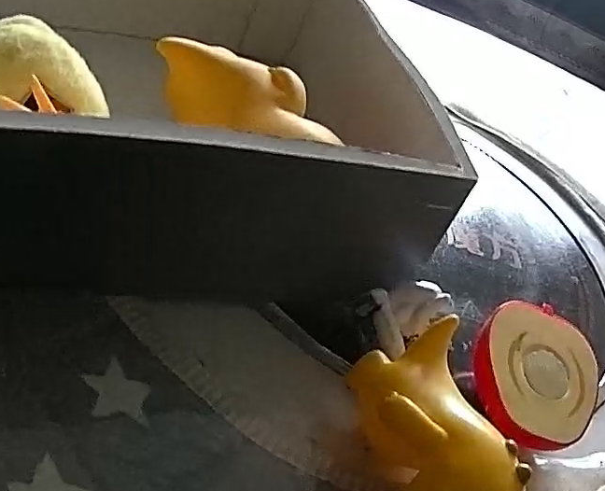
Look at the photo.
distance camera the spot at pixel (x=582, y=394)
24.6 cm
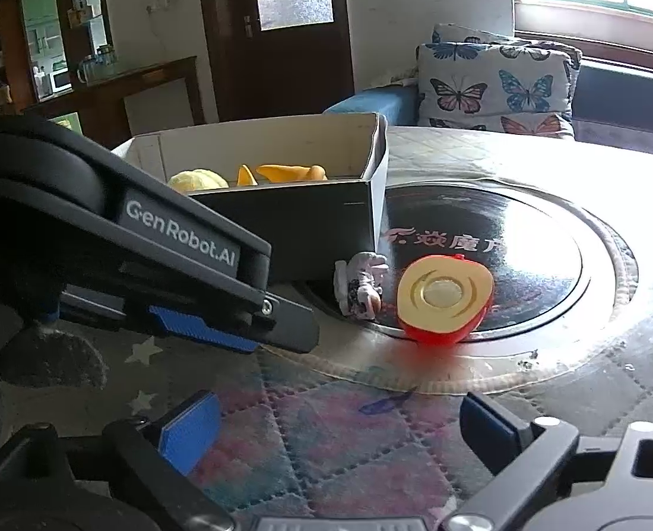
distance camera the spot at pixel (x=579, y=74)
148.0 cm
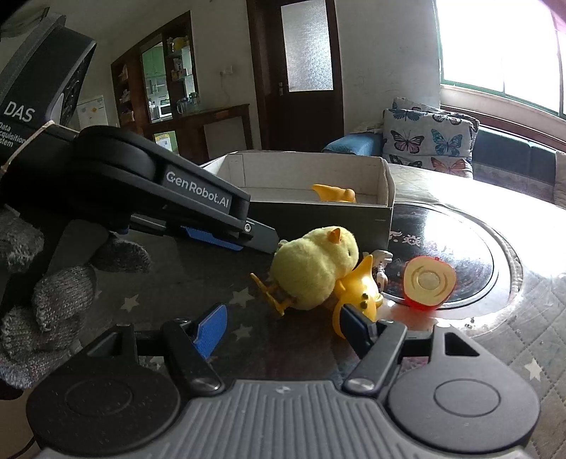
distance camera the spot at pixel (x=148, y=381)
5.3 cm
